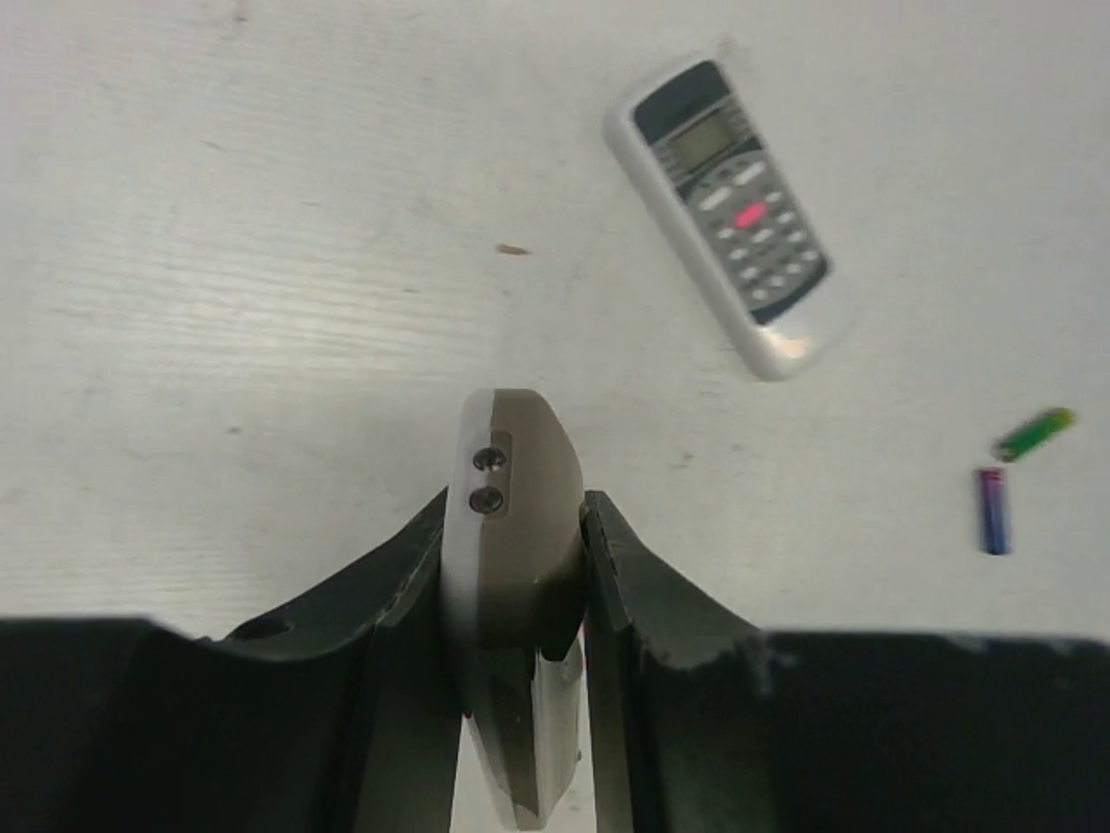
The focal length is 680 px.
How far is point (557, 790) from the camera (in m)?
0.16
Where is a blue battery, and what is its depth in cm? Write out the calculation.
Location: (989, 478)
Edges: (990, 467), (996, 553)
Span in pixels = sqrt((996 - 990)^2 + (553 - 467)^2) = 86 px
True span ≈ 4.3 cm
Distance = focal length * true span / span in pixels = 680 * 4.3 / 86 = 34.0 cm
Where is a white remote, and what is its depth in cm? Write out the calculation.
Location: (696, 157)
Edges: (648, 78), (815, 356)
Span in pixels = sqrt((815 - 648)^2 + (356 - 78)^2) = 324 px
True span ≈ 13.3 cm
Distance = focal length * true span / span in pixels = 680 * 13.3 / 324 = 27.9 cm
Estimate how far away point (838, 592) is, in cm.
32.0
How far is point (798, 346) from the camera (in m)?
0.29
